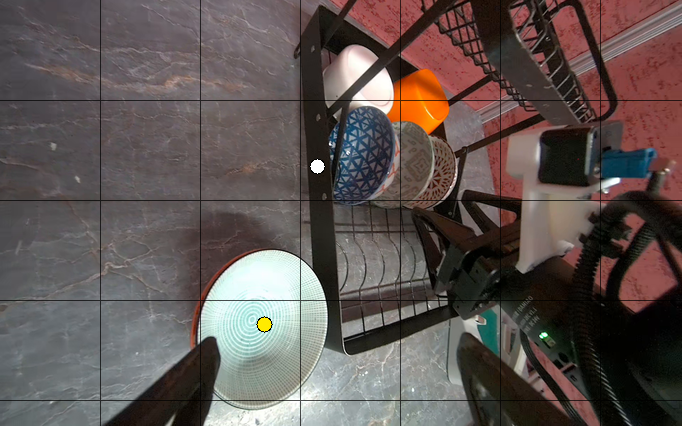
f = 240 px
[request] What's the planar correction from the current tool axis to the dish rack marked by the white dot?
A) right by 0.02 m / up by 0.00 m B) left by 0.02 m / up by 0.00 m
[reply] B
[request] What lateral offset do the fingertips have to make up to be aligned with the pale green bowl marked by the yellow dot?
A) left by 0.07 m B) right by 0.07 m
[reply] A
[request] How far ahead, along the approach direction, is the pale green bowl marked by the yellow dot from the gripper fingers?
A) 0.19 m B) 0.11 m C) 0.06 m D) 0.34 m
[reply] B
